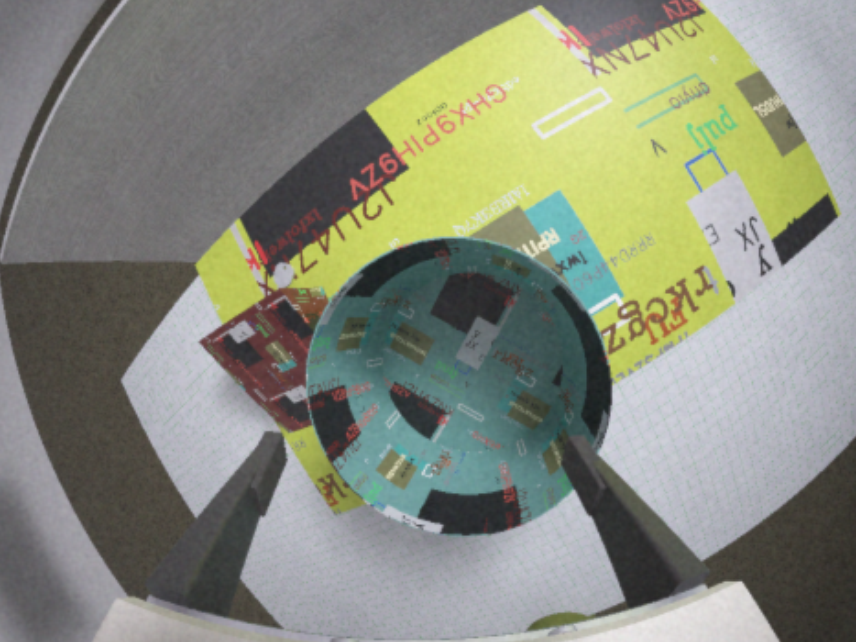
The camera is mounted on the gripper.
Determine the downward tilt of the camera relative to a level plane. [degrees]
approx. 76°
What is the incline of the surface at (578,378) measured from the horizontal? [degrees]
approx. 82°
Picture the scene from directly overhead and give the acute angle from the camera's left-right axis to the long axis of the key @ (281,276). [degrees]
approx. 71°
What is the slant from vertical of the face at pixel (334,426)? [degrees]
approx. 6°
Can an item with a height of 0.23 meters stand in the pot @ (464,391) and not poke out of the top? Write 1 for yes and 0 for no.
0
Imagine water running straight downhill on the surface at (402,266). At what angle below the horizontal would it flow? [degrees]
approx. 83°
